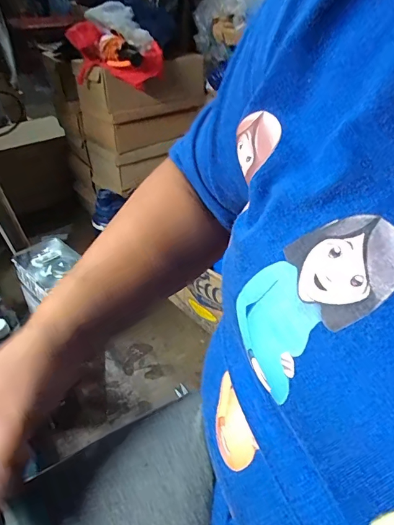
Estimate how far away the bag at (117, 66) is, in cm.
97.6
